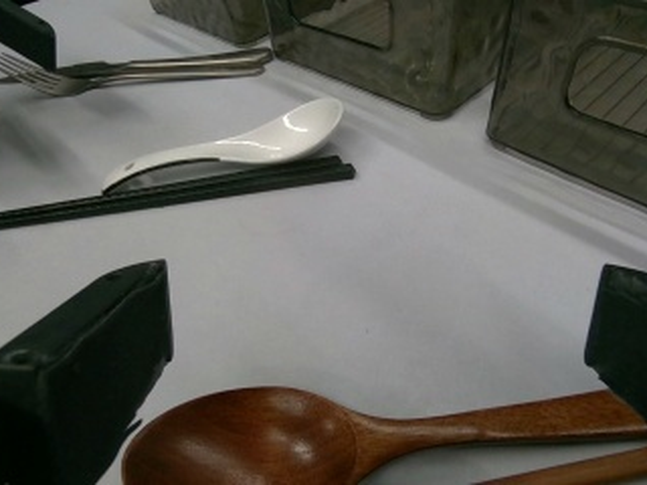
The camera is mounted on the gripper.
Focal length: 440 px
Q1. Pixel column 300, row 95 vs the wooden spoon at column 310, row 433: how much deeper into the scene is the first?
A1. Roughly 0.149 m.

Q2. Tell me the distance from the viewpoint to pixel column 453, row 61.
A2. Roughly 0.221 m.

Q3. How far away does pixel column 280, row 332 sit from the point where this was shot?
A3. Roughly 0.165 m.

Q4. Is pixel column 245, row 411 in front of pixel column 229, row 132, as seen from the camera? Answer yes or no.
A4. Yes.

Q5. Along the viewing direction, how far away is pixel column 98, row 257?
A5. Roughly 0.206 m.

